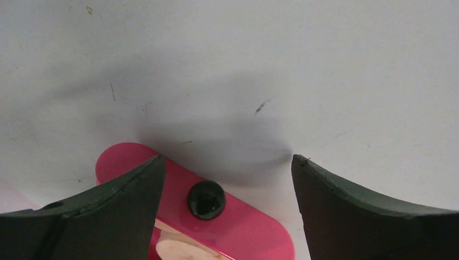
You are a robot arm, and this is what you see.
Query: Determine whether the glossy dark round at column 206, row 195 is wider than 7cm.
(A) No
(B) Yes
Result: A
